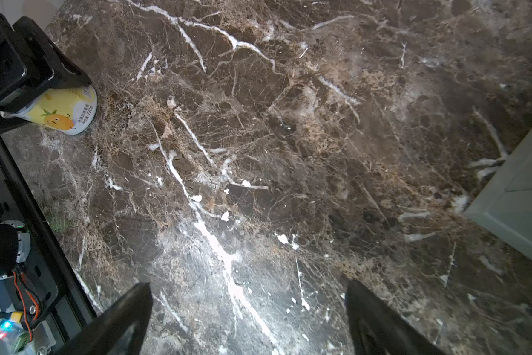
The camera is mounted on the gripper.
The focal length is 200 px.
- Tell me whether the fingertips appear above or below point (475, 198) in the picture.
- Below
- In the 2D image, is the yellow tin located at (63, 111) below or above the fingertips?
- Above
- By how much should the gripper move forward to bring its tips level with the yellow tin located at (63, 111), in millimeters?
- 202 millimeters
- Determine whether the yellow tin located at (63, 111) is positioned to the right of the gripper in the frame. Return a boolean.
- False
